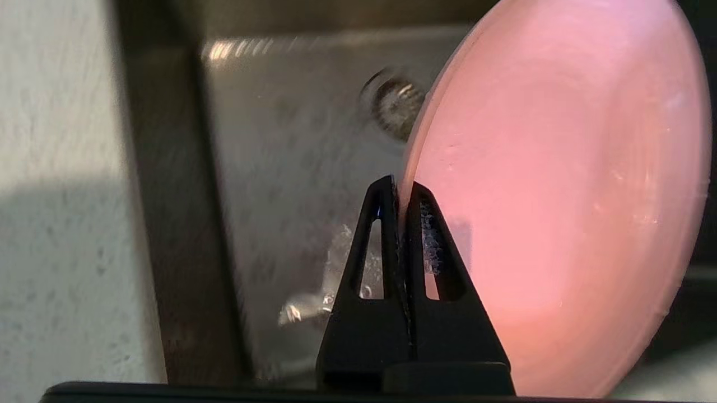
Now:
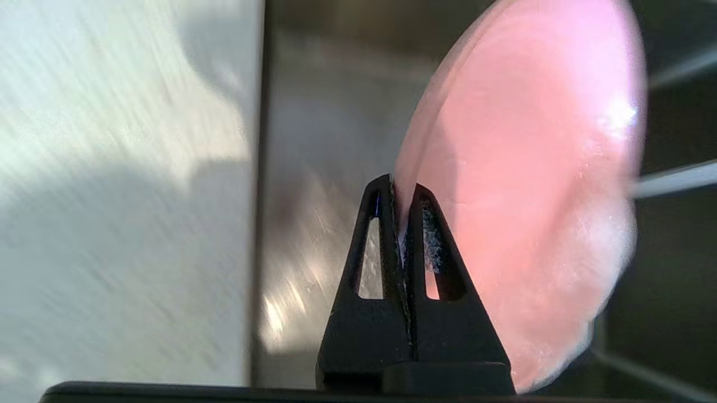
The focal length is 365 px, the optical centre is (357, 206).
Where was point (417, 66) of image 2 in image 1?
[336, 25]
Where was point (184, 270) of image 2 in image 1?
[57, 191]
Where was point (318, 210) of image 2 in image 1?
[272, 182]
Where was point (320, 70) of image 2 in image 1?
[245, 54]
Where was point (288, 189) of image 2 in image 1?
[237, 168]
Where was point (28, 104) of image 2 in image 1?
out of view
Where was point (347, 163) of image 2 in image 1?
[291, 132]
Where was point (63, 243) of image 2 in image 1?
out of view
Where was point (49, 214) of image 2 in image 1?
out of view
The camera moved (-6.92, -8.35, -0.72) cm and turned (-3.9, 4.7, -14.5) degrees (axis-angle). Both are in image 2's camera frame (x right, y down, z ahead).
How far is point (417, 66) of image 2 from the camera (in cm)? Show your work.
In image 1: (336, 25)
Lens distortion: small
With the camera's turn undone = (336, 25) rotated by (3.9, -4.7, 14.5) degrees = (356, -11)
Disparity in y = -11 - 66 = -77 px
Pixels from centre = -11 - 206 = -217 px
Depth = (focal length · move down - pixels from centre · move ahead) / disparity = (365 · (-8.35) - (-217) · (-0.72)) / (-77) = (-3047.75 - 156.24) / (-77) = -3203.99 / (-77) = 41.6 cm
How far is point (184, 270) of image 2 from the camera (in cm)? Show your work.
In image 1: (57, 191)
Lens distortion: small
With the camera's turn undone = (57, 191) rotated by (3.9, -4.7, 14.5) degrees = (17, 79)
Disparity in y = 79 - 270 = -191 px
Pixels from centre = 79 - 206 = -127 px
Depth = (focal length · move down - pixels from centre · move ahead) / disparity = (365 · (-8.35) - (-127) · (-0.72)) / (-191) = (-3047.75 - 91.44) / (-191) = -3139.19 / (-191) = 16.4 cm
